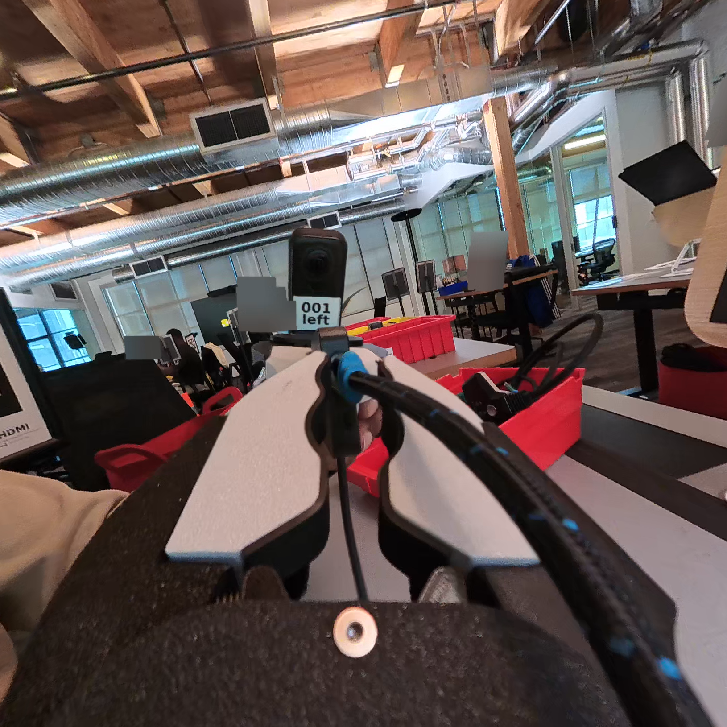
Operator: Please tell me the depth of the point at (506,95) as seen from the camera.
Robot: The depth is 435 cm.
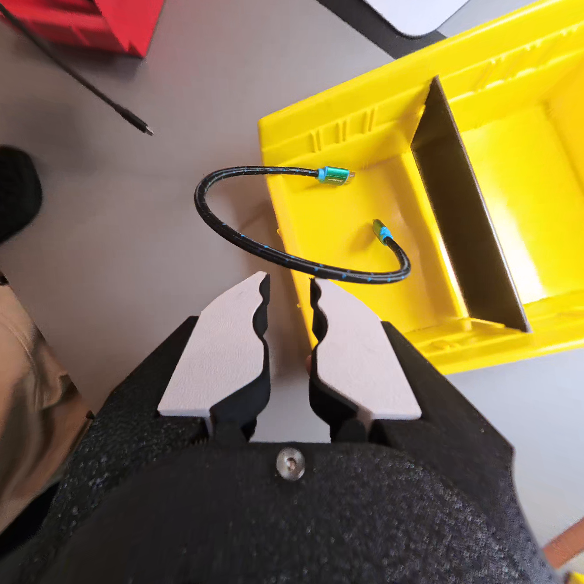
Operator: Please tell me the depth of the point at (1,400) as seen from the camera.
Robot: The depth is 29 cm.
